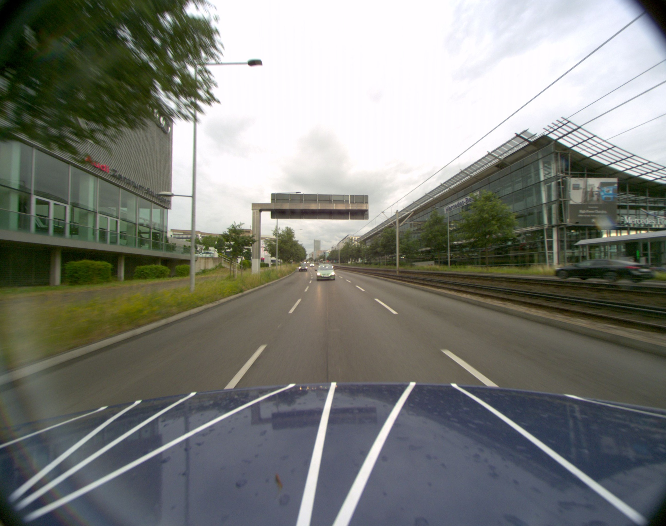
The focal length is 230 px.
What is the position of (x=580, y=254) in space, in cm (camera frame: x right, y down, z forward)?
(3979, -178, 3782)

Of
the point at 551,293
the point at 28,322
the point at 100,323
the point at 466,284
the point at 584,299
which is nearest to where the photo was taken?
the point at 28,322

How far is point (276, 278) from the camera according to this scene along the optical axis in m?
23.3

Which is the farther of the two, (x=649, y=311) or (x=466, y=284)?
(x=466, y=284)

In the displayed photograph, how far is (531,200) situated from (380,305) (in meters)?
45.8

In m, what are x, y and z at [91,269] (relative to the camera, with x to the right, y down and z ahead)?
(-14.26, 0.20, 13.76)

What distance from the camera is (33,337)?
14.3 ft

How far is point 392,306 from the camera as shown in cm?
856

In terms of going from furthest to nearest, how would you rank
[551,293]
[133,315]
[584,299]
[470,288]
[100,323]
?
[470,288] → [551,293] → [584,299] → [133,315] → [100,323]

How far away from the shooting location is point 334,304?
365 inches

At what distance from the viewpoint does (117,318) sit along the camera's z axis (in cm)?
564

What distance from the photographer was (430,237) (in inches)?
1722

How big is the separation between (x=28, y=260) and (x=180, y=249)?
33.1 meters

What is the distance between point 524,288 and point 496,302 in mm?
3674

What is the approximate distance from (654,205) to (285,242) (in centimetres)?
6187

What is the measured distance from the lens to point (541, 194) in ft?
123

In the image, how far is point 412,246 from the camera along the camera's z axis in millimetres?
55433

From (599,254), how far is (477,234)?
988 inches

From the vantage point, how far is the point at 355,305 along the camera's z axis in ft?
29.3

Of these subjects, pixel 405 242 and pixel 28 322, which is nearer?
pixel 28 322

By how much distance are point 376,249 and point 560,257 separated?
4577 centimetres

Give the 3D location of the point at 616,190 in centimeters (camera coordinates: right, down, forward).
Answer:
(4364, -1152, 3618)

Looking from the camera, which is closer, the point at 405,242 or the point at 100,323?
the point at 100,323
